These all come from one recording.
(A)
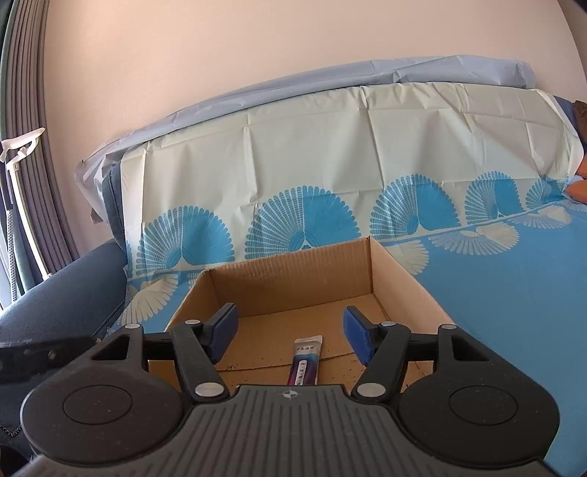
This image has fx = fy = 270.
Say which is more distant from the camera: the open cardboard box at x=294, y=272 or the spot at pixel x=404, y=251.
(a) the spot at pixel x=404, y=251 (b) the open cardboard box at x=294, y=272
(a)
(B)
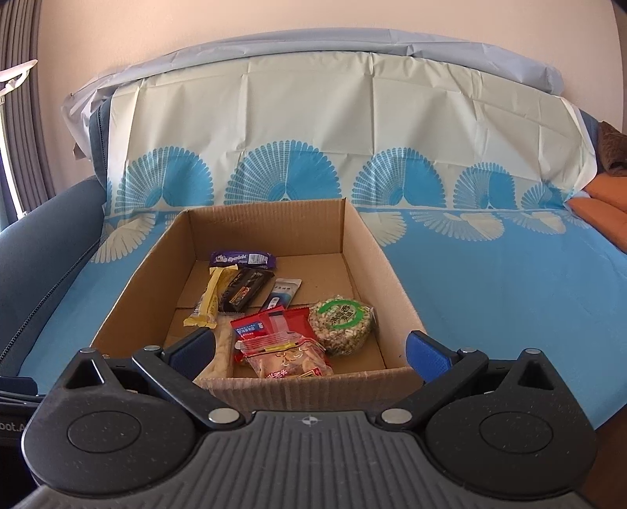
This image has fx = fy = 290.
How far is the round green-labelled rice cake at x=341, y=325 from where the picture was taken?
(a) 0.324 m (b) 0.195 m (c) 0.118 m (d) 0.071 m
(a)
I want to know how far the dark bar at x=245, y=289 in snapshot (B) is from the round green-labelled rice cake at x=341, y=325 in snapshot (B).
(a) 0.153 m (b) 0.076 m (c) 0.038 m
(a)
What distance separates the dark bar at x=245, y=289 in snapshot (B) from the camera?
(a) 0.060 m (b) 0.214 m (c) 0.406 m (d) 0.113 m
(c)
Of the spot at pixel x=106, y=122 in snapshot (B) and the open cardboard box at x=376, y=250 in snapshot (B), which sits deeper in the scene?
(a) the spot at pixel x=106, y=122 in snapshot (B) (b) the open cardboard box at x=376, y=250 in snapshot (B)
(a)
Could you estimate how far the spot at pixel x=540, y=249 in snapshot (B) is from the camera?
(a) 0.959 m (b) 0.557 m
(b)
